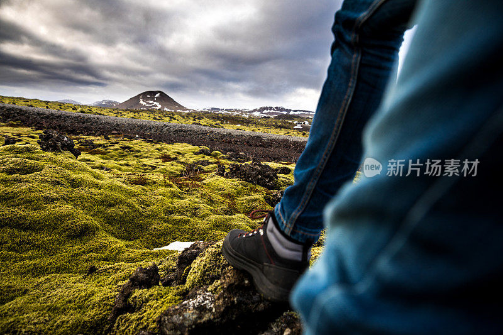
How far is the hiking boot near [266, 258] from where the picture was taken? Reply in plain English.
Measured from the camera, the hiking boot near [266, 258] is 69.2 centimeters away.
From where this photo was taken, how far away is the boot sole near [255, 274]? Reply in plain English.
Along the camera's viewing axis, the boot sole near [255, 274] is 71.7 centimeters out.
